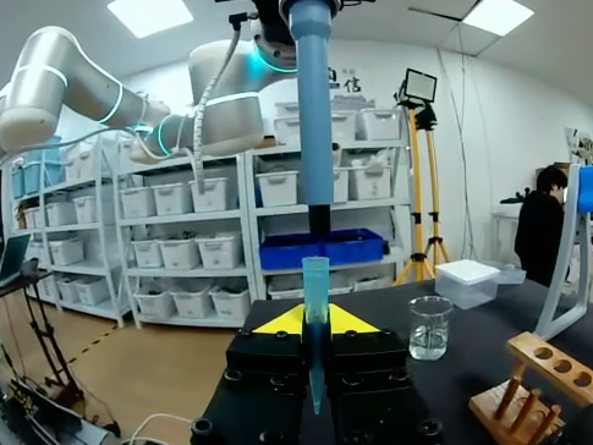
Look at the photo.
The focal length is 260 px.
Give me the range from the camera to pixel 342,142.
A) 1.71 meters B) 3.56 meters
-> A
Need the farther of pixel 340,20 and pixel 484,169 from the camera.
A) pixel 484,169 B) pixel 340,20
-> A
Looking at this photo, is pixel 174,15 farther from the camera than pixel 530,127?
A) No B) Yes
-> A
